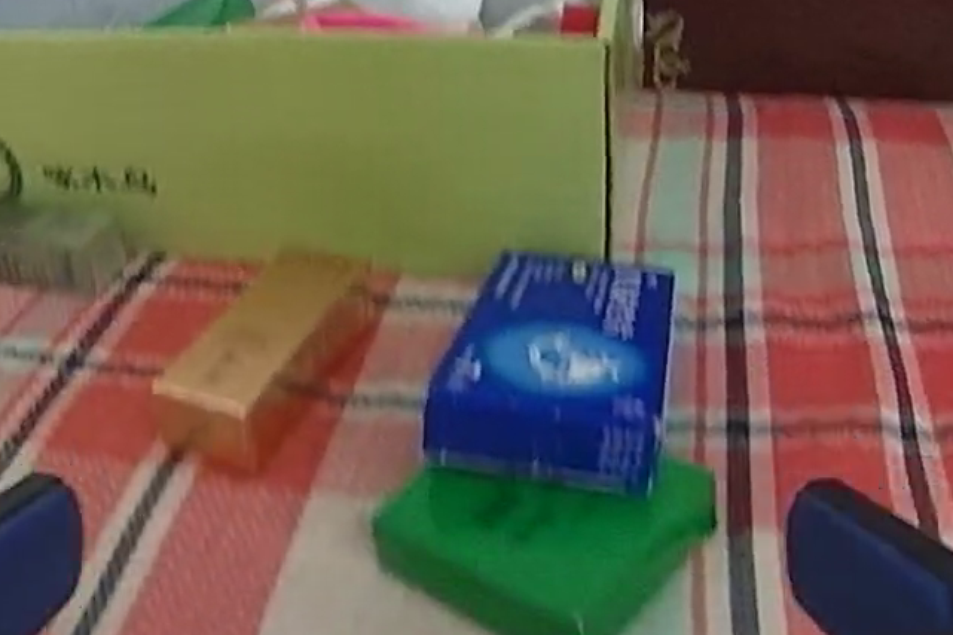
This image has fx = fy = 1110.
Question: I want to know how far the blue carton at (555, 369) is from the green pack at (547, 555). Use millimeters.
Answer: 48 mm.

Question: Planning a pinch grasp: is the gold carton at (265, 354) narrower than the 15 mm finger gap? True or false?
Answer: False.

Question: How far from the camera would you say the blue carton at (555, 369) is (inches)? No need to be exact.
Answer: 10 in.

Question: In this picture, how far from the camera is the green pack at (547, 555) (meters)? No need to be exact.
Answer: 0.24 m.

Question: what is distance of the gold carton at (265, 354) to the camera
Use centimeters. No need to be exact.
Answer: 30 cm.

